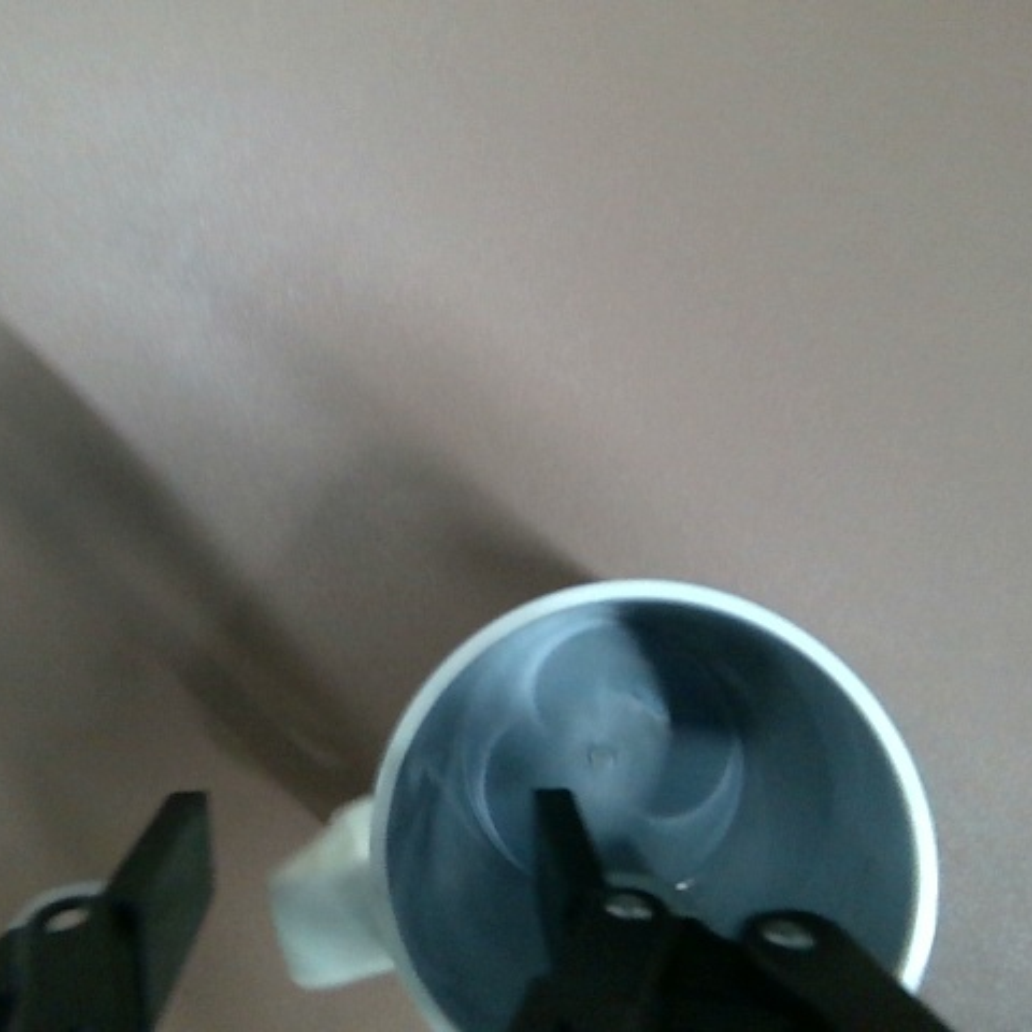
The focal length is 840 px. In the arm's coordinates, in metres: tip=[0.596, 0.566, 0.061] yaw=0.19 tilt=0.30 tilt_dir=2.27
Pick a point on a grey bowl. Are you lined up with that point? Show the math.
Grey bowl: at (658, 755)
Spot straight below the gripper: (415, 777)
Gap right in the picture: about 0.060 m
Gap up in the picture: about 0.007 m
Picture right, in the arm's axes = (cos(yaw), sin(yaw)) = (cos(0.19), sin(0.19)) = (0.982, 0.189)
Picture up, in the arm's axes = (-sin(yaw), cos(yaw)) = (-0.189, 0.982)
Move = gap right * picture right + gap up * picture up = 0.060 * (0.982, 0.189) + 0.007 * (-0.189, 0.982) = (0.058, 0.018) m
Target = tip + move = (0.596, 0.566) + (0.058, 0.018) = (0.654, 0.584) m
Length of the move = sqrt(0.058^2 + 0.018^2) = 0.061 m
Lined up (within 0.02 m)? 0.061 >= 0.02, so no
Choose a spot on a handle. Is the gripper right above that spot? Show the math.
Handle: at (321, 906)
Spot straight below the gripper: (415, 777)
Gap right in the picture: about -0.018 m
Gap up in the picture: about -0.026 m
Picture right, in the arm's axes = (cos(yaw), sin(yaw)) = (cos(0.19), sin(0.19)) = (0.982, 0.189)
Picture up, in the arm's axes = (-sin(yaw), cos(yaw)) = (-0.189, 0.982)
Move = gap right * picture right + gap up * picture up = -0.018 * (0.982, 0.189) + (-0.026) * (-0.189, 0.982) = (-0.013, -0.029) m
Target = tip + move = (0.596, 0.566) + (-0.013, -0.029) = (0.583, 0.537) m
Length of the move = sqrt((-0.013)^2 + (-0.029)^2) = 0.032 m
Lined up (within 0.02 m)? 0.032 >= 0.02, so no
